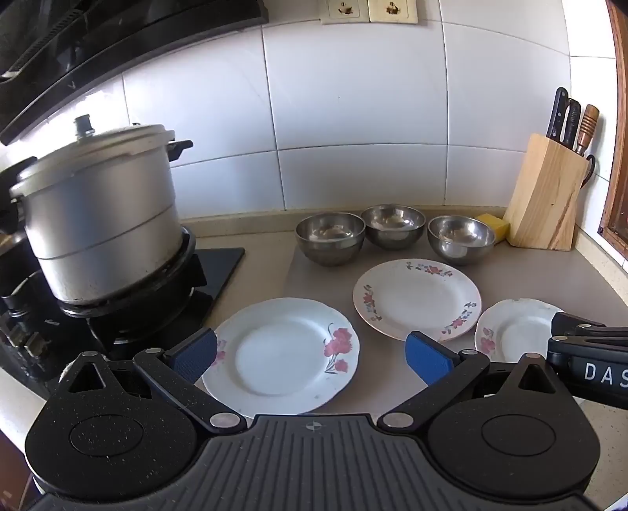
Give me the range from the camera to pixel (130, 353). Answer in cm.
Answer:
Depth: 32.8 centimeters.
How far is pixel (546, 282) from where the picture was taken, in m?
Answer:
About 0.365 meters from the camera.
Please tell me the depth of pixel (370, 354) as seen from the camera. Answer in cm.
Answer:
That's 31.0 centimeters.
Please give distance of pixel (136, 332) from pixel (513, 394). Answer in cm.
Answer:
Around 42.0 centimeters.
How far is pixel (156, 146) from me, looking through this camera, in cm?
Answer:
Maybe 29.3 centimeters.
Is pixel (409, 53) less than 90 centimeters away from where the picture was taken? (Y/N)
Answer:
Y
